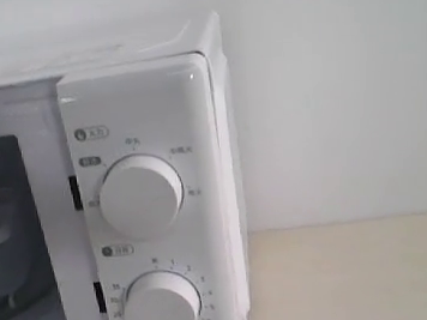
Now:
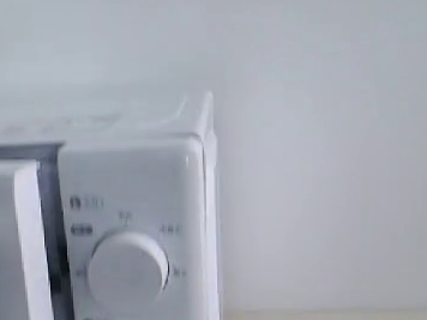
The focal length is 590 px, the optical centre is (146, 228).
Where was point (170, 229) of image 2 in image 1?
[181, 149]
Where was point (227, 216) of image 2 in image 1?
[242, 141]
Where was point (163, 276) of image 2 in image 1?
[178, 197]
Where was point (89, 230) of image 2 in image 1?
[97, 160]
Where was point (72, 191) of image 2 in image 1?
[76, 124]
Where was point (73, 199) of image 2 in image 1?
[78, 132]
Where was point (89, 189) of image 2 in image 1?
[93, 121]
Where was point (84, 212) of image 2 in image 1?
[90, 144]
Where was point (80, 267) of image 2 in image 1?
[93, 198]
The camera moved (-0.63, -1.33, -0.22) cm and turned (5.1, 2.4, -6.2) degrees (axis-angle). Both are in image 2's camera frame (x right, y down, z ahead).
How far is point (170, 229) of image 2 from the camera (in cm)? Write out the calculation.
Same point in image 1: (181, 149)
Lens distortion: small
With the camera's turn undone = (181, 149) rotated by (-5.1, -2.4, 6.2) degrees = (162, 205)
Disparity in y = 205 - 229 = -24 px
Pixels from centre = 205 - 228 = -23 px
Depth = (focal length · move down - pixels from centre · move ahead) / disparity = (590 · (-1.33) - (-23) · (-0.22)) / (-24) = (-784.7 - 5.06) / (-24) = -789.76 / (-24) = 32.9 cm
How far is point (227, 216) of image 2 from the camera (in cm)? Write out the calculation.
Same point in image 1: (242, 141)
Lens distortion: small
With the camera's turn undone = (242, 141) rotated by (-5.1, -2.4, 6.2) degrees = (222, 204)
Disparity in y = 204 - 216 = -12 px
Pixels from centre = 204 - 228 = -24 px
Depth = (focal length · move down - pixels from centre · move ahead) / disparity = (590 · (-1.33) - (-24) · (-0.22)) / (-12) = (-784.7 - 5.28) / (-12) = -789.98 / (-12) = 65.8 cm
